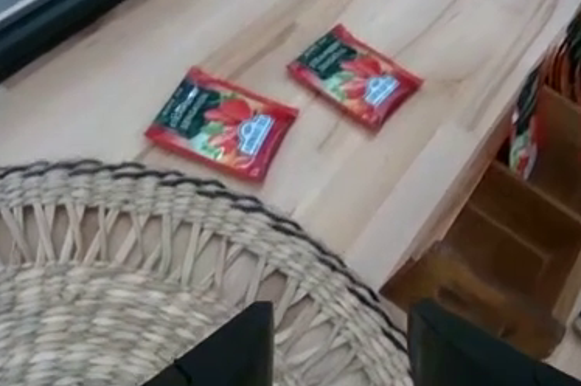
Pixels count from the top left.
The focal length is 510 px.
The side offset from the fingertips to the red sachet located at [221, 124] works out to 5.7 centimeters left.
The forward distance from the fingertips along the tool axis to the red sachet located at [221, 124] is 21.3 centimeters.
